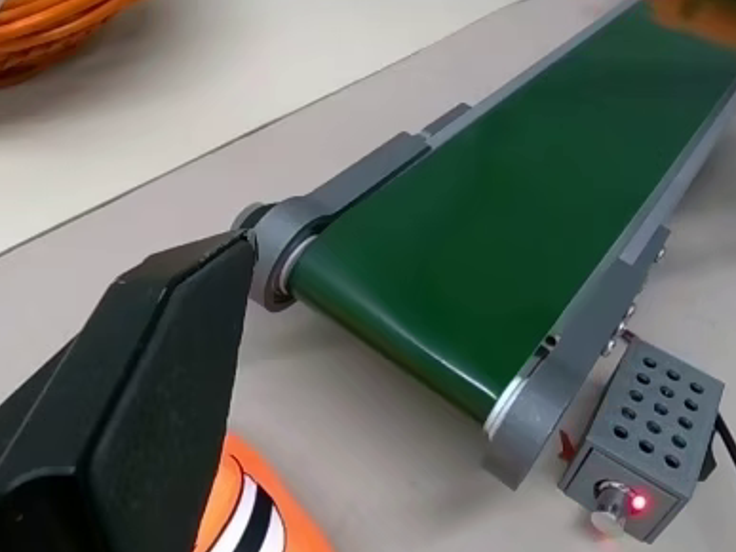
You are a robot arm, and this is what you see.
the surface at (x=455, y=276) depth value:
24 cm
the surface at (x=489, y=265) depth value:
25 cm
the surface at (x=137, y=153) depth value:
35 cm
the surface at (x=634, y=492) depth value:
25 cm
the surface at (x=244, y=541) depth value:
20 cm
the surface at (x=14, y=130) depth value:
35 cm
